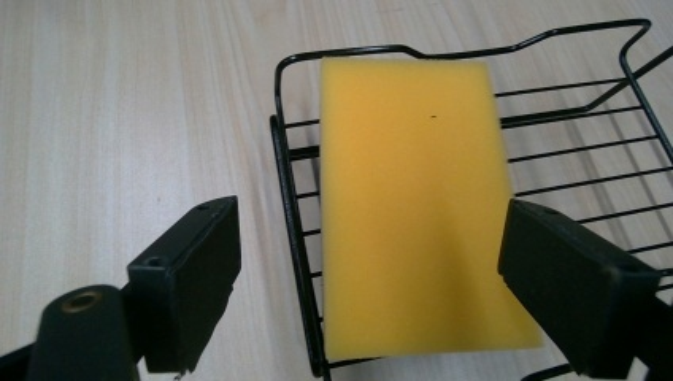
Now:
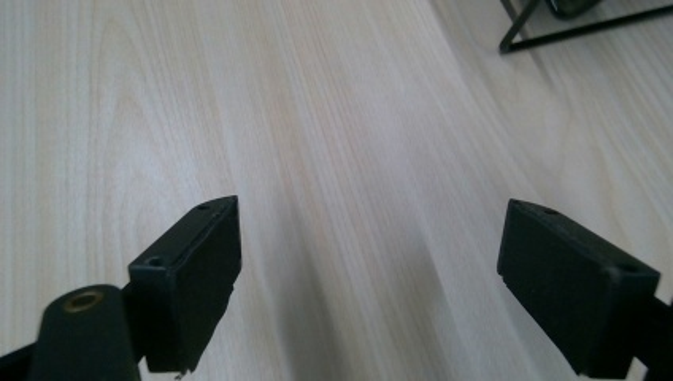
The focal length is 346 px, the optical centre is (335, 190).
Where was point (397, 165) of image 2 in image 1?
out of view
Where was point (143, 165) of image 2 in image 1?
out of view
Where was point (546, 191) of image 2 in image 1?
out of view
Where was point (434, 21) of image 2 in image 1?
[262, 310]
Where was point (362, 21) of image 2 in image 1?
hidden
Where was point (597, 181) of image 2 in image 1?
out of view
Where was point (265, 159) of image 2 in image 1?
out of view
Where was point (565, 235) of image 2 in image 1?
on the gripper
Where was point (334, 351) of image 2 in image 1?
out of view
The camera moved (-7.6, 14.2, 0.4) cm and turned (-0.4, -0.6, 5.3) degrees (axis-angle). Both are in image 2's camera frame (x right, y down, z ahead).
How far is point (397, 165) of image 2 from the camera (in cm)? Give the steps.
Match in image 1: out of view, so can't triangulate
Depth ≈ 14.2 cm
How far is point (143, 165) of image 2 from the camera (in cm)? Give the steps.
Match in image 1: out of view, so can't triangulate
Depth ≈ 13.9 cm
